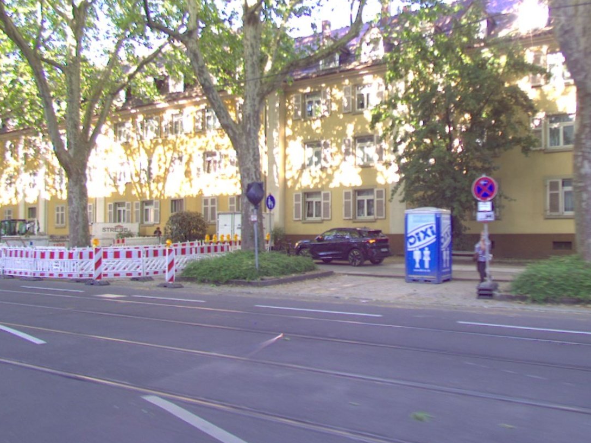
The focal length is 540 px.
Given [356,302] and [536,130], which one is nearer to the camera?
[356,302]

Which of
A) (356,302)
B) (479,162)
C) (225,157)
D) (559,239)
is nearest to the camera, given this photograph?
(356,302)

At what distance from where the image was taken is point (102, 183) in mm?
42069

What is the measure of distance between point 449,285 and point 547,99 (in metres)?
12.8

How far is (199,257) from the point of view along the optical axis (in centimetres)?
2119

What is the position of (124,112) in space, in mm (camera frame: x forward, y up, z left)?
(39893, 7601, 12117)

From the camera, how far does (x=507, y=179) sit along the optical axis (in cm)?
2486

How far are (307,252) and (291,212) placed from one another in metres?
13.1

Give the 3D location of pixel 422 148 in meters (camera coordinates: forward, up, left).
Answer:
(24.36, 3.25, -5.84)

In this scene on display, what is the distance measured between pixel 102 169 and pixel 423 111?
27861mm

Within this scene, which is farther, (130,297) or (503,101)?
(503,101)

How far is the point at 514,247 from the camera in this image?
24422mm

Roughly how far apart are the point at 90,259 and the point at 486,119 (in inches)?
726

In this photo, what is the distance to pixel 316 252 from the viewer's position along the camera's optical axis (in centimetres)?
2335

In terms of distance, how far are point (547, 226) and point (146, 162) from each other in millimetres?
27107

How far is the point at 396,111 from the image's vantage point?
2818 centimetres

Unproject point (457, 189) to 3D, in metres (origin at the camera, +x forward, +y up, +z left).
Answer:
(21.14, 1.24, -6.45)

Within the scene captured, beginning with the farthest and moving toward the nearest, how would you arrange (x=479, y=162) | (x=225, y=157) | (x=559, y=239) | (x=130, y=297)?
(x=225, y=157)
(x=479, y=162)
(x=559, y=239)
(x=130, y=297)

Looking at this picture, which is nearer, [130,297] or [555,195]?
[130,297]

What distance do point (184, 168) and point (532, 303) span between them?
28.9 m

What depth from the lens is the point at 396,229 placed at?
92.0 feet

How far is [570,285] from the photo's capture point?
1126 centimetres

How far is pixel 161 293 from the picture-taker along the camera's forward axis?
14760 mm
